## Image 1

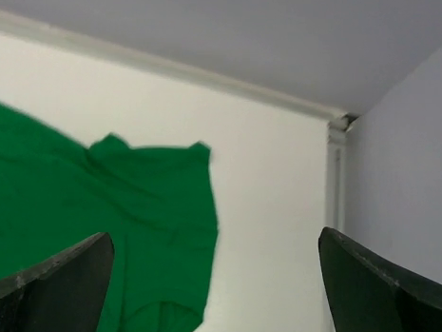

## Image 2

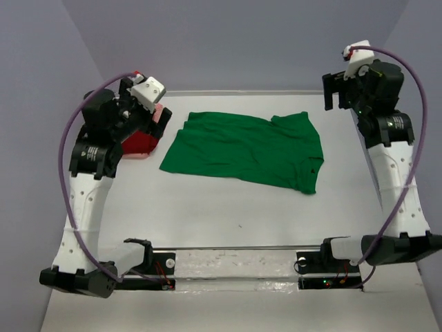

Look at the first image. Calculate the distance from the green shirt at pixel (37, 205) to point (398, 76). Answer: 56.6 centimeters
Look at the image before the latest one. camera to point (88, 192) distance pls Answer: 51.5 centimeters
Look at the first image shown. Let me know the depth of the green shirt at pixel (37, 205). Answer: 49.1 centimeters
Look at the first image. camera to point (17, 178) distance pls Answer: 49.8 centimeters
